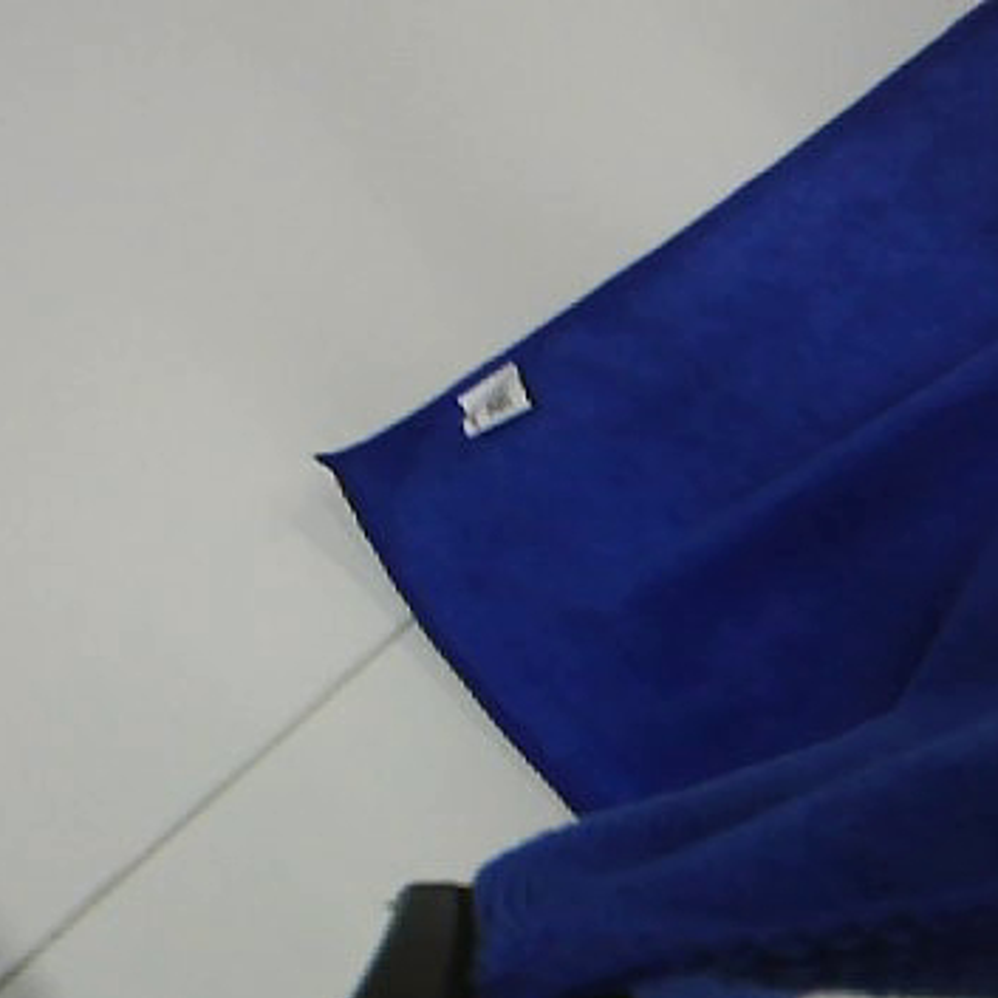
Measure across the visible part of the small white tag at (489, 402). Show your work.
Actual size ≈ 2.7 cm
Edges: (462, 418), (524, 383)
Size in the image = √((524 - 462)² + (418 - 383)²) = 71 px
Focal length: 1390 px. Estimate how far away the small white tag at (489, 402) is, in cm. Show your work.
Distance = focal length × actual size / size in the image = 1390 × 2.7 / 71 = 52.9 cm
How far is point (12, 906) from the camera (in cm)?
53.4
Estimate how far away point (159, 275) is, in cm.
60.6
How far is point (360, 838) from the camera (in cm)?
49.4
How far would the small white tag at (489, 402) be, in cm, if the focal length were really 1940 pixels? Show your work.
Distance = focal length × actual size / size in the image = 1940 × 2.7 / 71 = 73.8 cm
